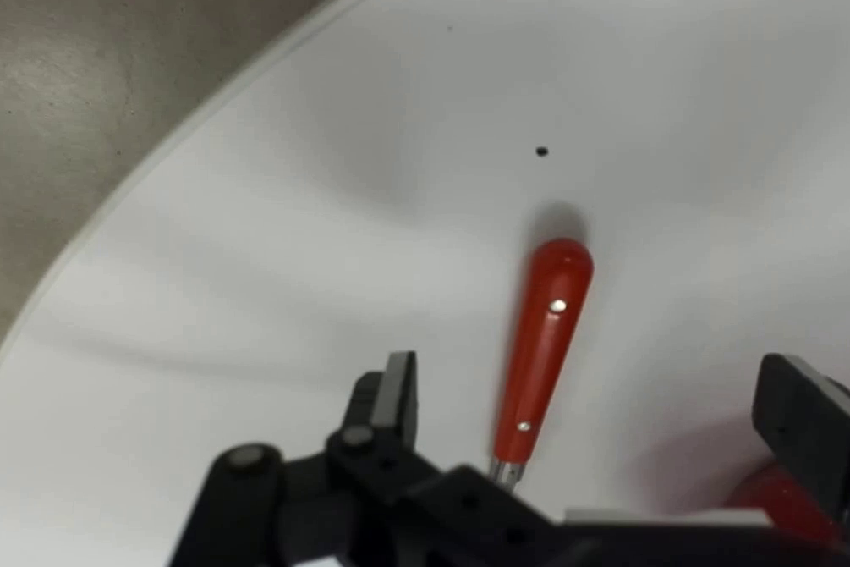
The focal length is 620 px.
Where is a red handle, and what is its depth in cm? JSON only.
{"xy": [548, 347], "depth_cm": 17.3}
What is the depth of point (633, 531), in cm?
9.4
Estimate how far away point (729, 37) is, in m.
0.142
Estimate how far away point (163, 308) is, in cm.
18.3
